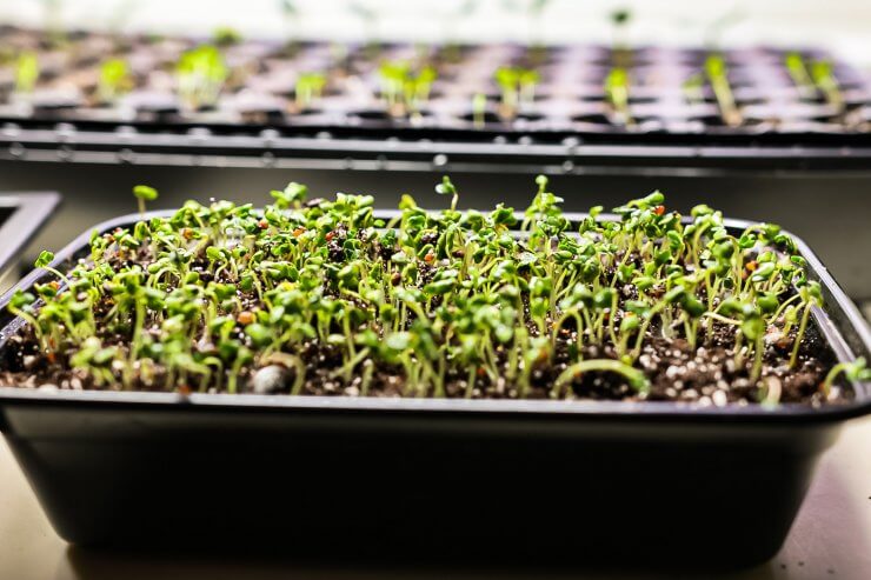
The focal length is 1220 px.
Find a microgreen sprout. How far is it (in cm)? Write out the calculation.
Position in the image: (723, 90)
Edge pixels: (711, 54), (735, 126)
Size in pixels = sqrt((735 - 711)^2 + (126 - 54)^2) = 76 px
True size ≈ 3.3 cm
Depth = focal length * true size / size in pixels = 1220 * 3.3 / 76 = 53.0 cm
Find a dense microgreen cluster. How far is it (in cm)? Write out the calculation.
Position in the image: (200, 77)
Edge pixels: (193, 110), (208, 45)
Size in pixels = sqrt((208 - 193)^2 + (110 - 45)^2) = 67 px
True size ≈ 2.9 cm
Depth = focal length * true size / size in pixels = 1220 * 2.9 / 67 = 52.8 cm
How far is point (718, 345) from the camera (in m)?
0.373
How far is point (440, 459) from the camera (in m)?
0.337
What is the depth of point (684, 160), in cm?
45.9
